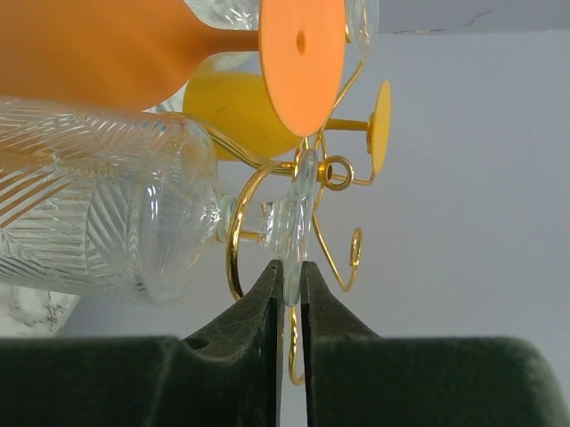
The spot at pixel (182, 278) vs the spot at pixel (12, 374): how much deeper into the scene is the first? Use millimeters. 114 mm.
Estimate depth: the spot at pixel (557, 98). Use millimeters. 484 mm.
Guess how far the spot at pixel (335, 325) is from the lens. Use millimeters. 82 mm.
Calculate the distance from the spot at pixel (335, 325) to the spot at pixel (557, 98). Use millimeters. 560 mm.
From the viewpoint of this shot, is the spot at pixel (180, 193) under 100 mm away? No.
